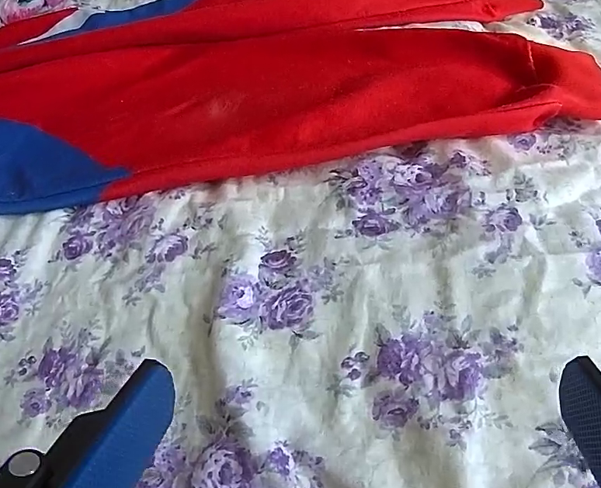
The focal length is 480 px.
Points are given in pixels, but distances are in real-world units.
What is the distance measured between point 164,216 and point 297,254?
7.7cm

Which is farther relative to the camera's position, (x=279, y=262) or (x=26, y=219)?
(x=26, y=219)

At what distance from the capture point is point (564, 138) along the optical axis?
238 millimetres

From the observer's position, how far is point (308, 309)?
19.6 cm

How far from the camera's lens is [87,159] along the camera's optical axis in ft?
0.91

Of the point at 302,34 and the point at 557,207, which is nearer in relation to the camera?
the point at 557,207

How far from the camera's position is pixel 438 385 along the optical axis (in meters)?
0.17

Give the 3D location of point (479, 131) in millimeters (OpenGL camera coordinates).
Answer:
(94, 60, -238)

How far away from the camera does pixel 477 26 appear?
331mm

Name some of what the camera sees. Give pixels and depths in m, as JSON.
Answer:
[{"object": "pants", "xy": [243, 95], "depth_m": 0.292}]

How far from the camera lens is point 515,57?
26.6 centimetres

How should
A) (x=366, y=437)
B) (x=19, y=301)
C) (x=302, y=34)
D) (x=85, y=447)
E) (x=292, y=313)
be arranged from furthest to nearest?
1. (x=302, y=34)
2. (x=19, y=301)
3. (x=292, y=313)
4. (x=366, y=437)
5. (x=85, y=447)

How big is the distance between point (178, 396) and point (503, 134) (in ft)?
0.69

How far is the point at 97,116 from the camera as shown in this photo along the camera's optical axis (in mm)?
304

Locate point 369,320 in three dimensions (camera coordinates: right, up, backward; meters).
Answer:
(0.027, -0.030, -0.187)

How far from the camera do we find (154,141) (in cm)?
27.7

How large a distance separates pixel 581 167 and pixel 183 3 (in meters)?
0.37

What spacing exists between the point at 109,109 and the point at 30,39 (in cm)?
19.2
